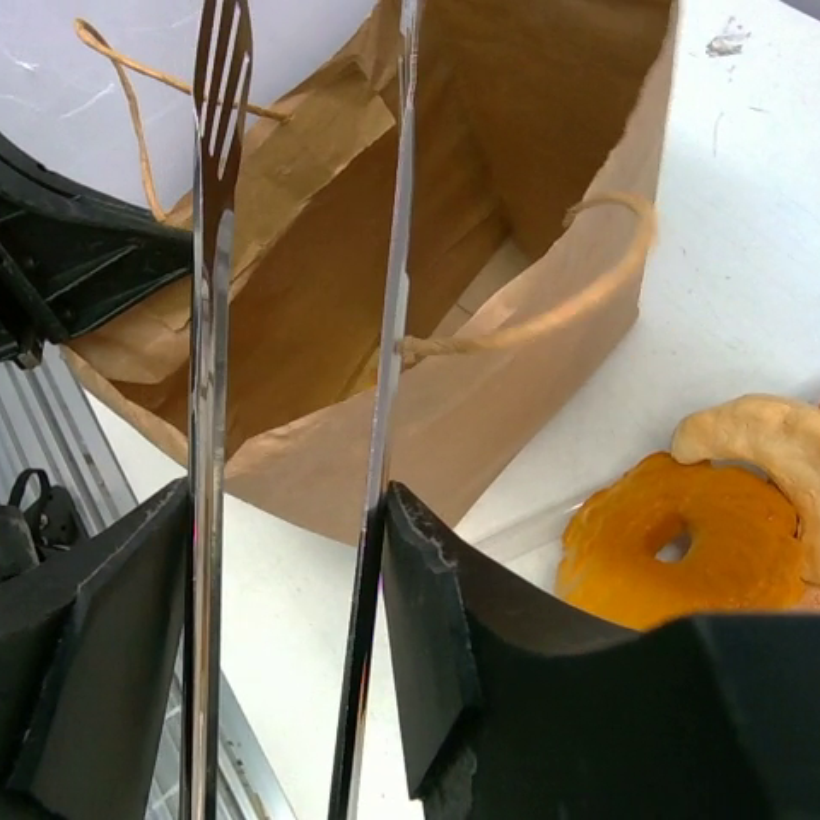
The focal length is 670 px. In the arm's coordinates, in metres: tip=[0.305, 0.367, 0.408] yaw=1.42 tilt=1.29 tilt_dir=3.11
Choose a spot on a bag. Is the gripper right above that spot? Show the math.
Bag: pixel (545, 93)
Spot straight below the gripper: (515, 625)
Error right in the picture: about 0.071 m
Error up in the picture: about 0.247 m
Picture right, in the arm's axes = (cos(yaw), sin(yaw)) = (cos(1.42), sin(1.42)) = (0.150, 0.989)
Picture up, in the arm's axes = (-sin(yaw), cos(yaw)) = (-0.989, 0.150)
Move = error right * picture right + error up * picture up = 0.071 * (0.150, 0.989) + 0.247 * (-0.989, 0.150) = (-0.234, 0.107) m
New position = tip + move = (0.305, 0.367) + (-0.234, 0.107) = (0.071, 0.474) m
Length of the move = sqrt((-0.234)^2 + 0.107^2) = 0.257 m
Lined up (within 0.02 m)? 0.257 >= 0.02, so no
